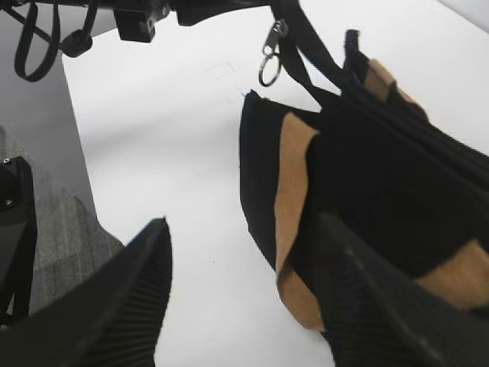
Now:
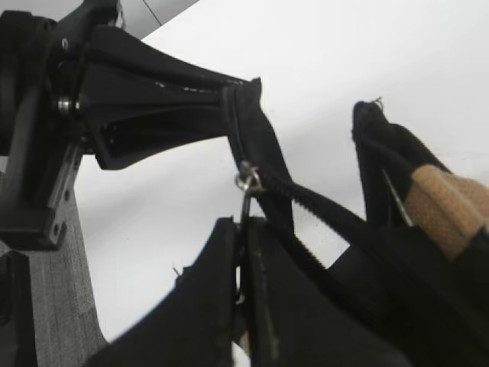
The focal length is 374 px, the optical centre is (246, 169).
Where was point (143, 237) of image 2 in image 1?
[143, 157]
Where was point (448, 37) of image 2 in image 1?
[385, 48]
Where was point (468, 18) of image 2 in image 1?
[399, 39]
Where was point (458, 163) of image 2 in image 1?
hidden
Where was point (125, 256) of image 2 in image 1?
[126, 170]
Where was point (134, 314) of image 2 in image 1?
[132, 209]
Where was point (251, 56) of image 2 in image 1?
[244, 41]
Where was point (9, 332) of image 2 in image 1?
[16, 216]
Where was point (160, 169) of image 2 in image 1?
[161, 112]
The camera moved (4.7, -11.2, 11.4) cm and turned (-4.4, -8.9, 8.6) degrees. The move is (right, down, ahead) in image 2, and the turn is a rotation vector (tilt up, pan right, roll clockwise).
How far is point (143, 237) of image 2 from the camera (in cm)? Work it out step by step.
Same point in image 1: (143, 157)
Lens distortion: small
Corrected for the turn = (143, 157) rotated by (4.4, 8.9, -8.6) degrees = (200, 140)
Parallax in y = 140 - 237 = -97 px
Pixels from centre = 140 - 169 = -29 px
Depth = (focal length × move down - pixels from centre × move ahead) / parallax = (374 × (-11.2) - (-29) × 11.4) / (-97) = (-4188.8 - (-330.6)) / (-97) = -3858.2 / (-97) = 39.8 cm
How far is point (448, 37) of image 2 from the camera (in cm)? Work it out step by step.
Same point in image 1: (385, 48)
Lens distortion: small
Corrected for the turn = (385, 48) rotated by (4.4, 8.9, -8.6) degrees = (437, -21)
Parallax in y = -21 - 37 = -58 px
Pixels from centre = -21 - 169 = -190 px
Depth = (focal length × move down - pixels from centre × move ahead) / parallax = (374 × (-11.2) - (-190) × 11.4) / (-58) = (-4188.8 - (-2166)) / (-58) = -2022.8 / (-58) = 34.9 cm
